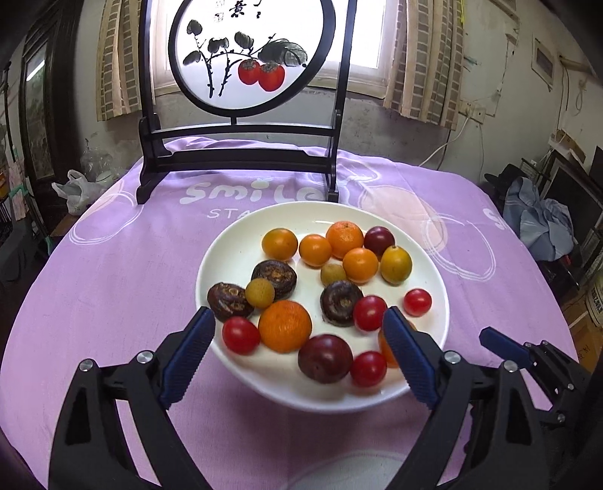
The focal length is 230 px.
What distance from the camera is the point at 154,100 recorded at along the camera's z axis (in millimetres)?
717

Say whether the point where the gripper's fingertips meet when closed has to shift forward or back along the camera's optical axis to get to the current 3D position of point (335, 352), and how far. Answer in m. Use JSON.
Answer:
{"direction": "forward", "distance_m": 0.019}

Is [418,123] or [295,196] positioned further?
[418,123]

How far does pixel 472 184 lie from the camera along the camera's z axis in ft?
1.555

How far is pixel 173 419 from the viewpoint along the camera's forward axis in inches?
5.16

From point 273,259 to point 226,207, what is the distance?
0.133 m

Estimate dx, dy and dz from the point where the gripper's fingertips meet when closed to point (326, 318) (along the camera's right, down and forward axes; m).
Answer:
(0.027, 0.032, 0.083)

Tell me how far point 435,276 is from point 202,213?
0.317 metres

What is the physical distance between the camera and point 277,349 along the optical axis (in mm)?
172

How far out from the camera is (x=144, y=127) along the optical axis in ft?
1.007

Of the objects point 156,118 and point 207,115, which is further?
point 207,115

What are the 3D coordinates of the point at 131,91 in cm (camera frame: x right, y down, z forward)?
(-71.7, -67.6, 62.6)

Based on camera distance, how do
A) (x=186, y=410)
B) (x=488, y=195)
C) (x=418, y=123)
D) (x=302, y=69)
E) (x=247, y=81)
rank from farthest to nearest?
(x=488, y=195)
(x=418, y=123)
(x=247, y=81)
(x=302, y=69)
(x=186, y=410)

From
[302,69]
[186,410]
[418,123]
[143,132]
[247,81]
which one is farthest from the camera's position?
[418,123]

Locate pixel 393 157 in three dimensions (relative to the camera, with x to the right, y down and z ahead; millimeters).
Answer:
(453, -430, 975)

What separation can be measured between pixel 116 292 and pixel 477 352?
0.423 metres

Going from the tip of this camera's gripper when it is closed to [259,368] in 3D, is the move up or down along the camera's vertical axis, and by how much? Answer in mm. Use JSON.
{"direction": "down", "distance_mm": 61}

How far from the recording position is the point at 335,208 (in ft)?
1.014

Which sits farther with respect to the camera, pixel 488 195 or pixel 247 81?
pixel 488 195

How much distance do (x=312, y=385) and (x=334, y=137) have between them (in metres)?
0.341

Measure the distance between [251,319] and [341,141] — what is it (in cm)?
95.1

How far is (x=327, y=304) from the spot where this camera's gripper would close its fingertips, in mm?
75

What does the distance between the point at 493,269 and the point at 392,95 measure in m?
0.742

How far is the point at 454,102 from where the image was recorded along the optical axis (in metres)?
0.617

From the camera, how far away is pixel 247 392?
161mm

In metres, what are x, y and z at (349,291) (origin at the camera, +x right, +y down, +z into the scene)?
(0.046, 0.039, 0.205)

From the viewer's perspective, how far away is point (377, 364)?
0.497 feet
